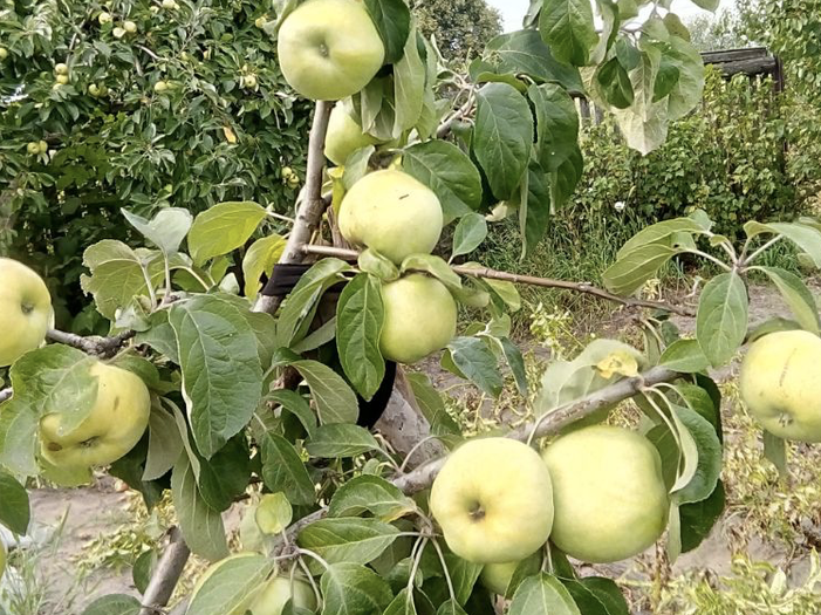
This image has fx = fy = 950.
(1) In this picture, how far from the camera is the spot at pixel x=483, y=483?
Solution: Roughly 50.1 centimetres.
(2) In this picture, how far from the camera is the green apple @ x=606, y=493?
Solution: Roughly 50.6 centimetres.
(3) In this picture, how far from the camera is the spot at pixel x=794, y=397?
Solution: Roughly 50.3 centimetres.
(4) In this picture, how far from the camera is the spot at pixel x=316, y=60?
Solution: Roughly 56.5 centimetres.
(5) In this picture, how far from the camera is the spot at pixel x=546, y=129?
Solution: Roughly 71.7 centimetres.
